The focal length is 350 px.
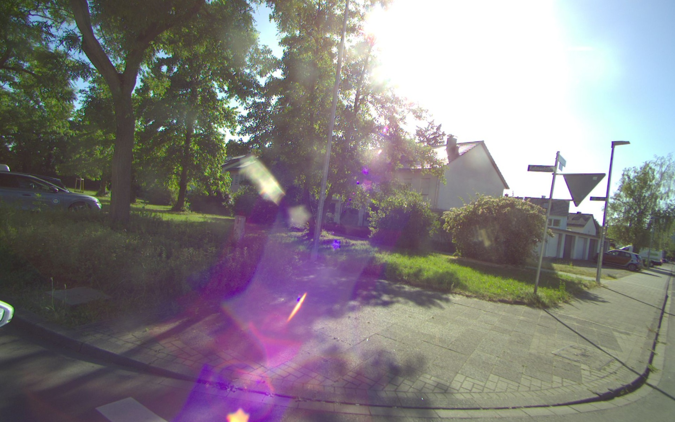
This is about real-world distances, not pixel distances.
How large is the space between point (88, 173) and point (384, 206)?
1077 inches

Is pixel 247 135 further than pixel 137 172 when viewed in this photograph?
No

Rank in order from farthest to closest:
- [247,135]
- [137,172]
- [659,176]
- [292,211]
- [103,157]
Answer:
[659,176], [103,157], [137,172], [292,211], [247,135]

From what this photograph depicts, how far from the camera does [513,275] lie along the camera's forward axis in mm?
12205

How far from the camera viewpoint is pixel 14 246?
5290 millimetres

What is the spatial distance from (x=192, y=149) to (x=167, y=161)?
3778mm

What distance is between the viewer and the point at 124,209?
9223 mm

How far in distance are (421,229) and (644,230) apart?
122ft

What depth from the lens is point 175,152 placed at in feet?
78.9

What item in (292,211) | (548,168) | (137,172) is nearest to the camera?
(548,168)

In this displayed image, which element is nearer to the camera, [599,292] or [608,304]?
[608,304]

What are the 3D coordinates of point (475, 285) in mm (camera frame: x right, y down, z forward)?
(3400, 1562, 8642)

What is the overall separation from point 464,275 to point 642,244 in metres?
42.5

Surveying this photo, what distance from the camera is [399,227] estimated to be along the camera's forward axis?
1793 centimetres

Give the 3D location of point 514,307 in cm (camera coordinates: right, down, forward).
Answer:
(372, 177, 734)

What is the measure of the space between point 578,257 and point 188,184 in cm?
3605

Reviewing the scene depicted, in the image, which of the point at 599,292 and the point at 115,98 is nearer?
the point at 115,98

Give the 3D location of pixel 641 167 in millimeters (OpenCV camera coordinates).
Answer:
(34878, -5857, 40080)

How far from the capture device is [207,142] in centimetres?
2465

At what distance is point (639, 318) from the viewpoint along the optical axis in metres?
8.25

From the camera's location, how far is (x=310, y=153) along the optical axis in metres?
16.0

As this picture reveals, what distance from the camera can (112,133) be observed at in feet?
28.9

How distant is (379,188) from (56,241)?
1396 cm
